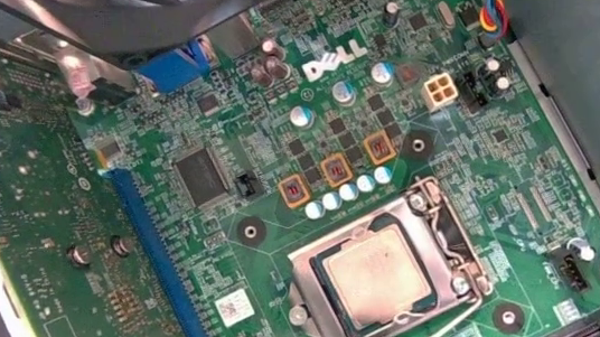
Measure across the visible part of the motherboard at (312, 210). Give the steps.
Physical span ≈ 18.5 cm
Opposite edges: (15, 292), (558, 143)
Span in the image = sqrt((558 - 15)^2 + (292 - 143)^2) = 563 px
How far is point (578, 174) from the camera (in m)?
0.174
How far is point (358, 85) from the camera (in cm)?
18.0
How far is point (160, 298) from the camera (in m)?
0.164
